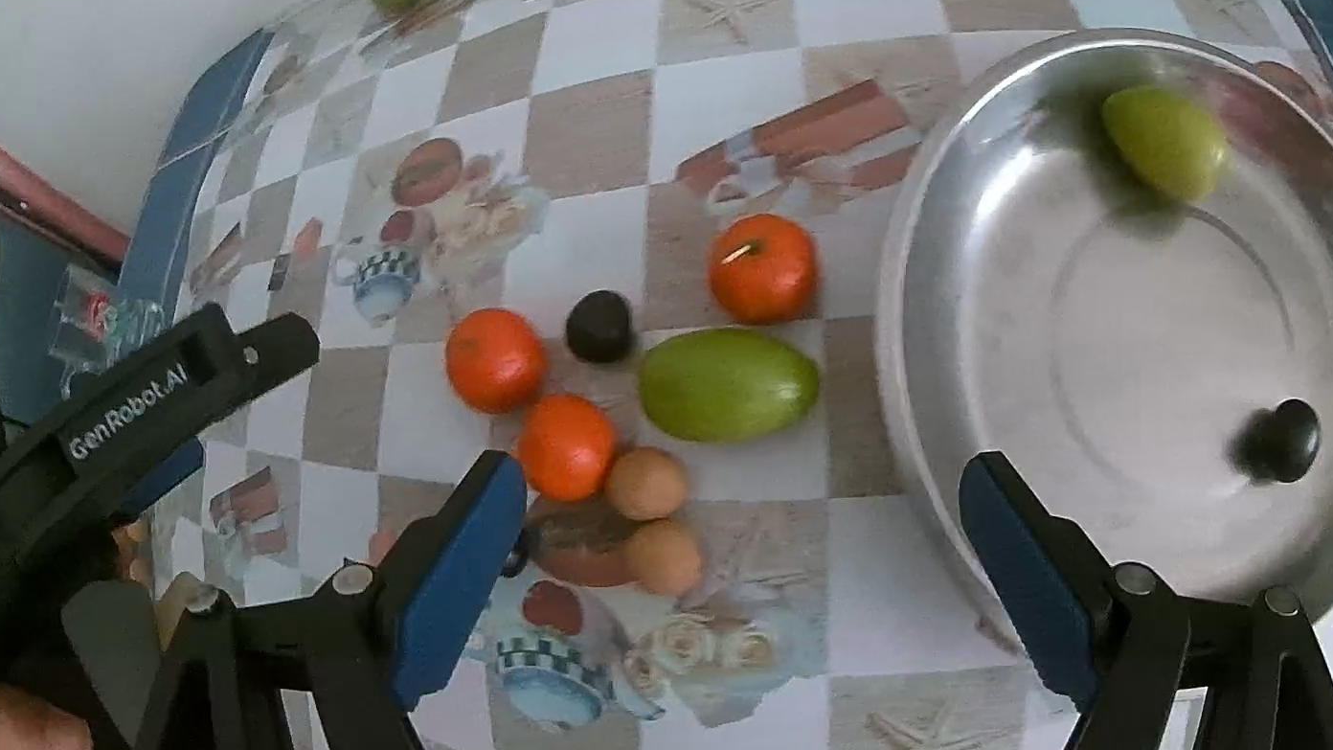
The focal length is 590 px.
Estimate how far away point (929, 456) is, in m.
0.16
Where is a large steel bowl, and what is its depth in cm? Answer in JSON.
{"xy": [1078, 324], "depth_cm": 18.3}
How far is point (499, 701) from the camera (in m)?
0.18
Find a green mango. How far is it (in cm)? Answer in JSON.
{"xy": [728, 384], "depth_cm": 17.5}
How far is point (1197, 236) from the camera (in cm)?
17.9
